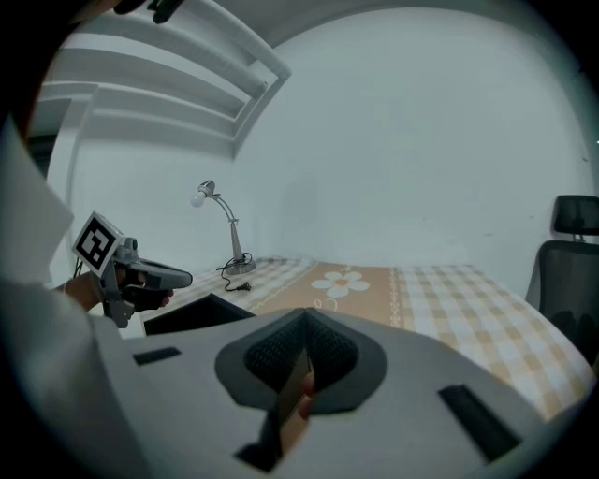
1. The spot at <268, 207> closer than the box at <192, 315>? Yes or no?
No.
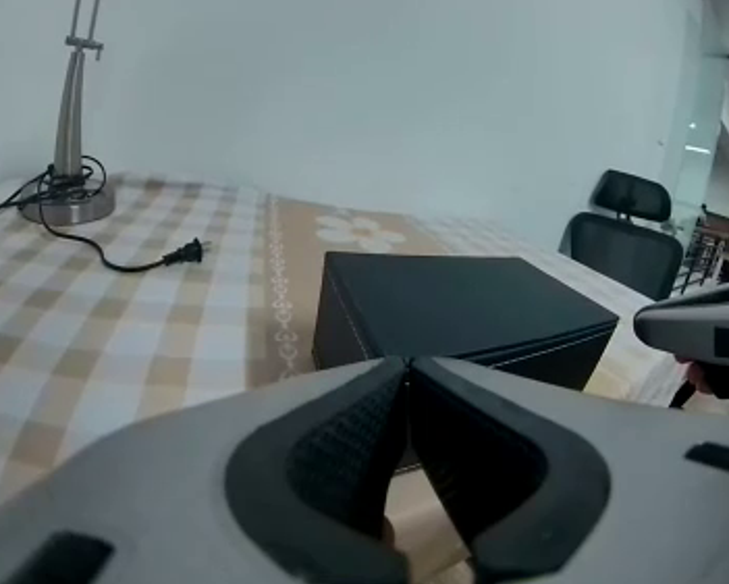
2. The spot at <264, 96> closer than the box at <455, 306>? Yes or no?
No.
